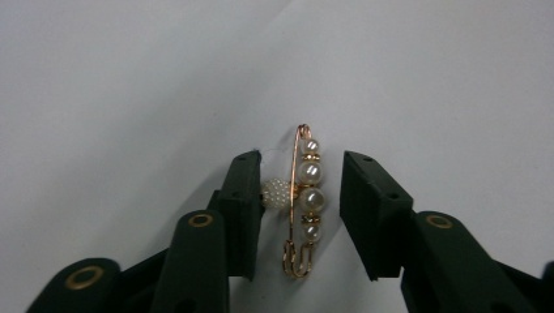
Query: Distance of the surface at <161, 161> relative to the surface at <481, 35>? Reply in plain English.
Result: Around 0.167 m, point to point.
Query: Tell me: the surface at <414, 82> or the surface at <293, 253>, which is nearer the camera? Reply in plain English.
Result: The surface at <293, 253>, by the look of it.
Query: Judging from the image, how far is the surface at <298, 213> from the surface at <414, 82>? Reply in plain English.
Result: About 0.083 m.
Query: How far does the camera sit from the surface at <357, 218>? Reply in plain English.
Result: 0.083 m.
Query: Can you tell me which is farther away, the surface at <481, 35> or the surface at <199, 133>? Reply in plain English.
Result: The surface at <481, 35> sits farther back.
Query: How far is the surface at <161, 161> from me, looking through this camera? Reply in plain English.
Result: 0.112 m or so.
